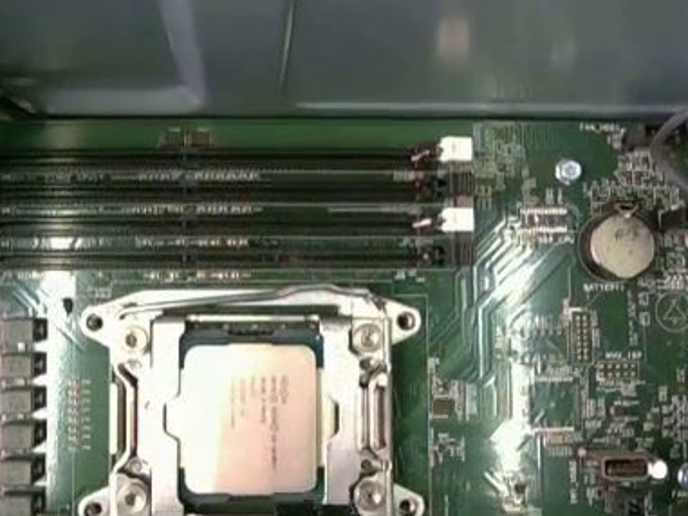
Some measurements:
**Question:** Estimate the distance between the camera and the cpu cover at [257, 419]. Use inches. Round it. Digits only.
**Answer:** 8

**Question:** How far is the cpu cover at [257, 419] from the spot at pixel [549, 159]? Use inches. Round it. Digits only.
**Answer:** 5

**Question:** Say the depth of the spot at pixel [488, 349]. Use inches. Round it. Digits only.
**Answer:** 9

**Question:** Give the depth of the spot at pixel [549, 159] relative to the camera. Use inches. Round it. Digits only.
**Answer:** 9

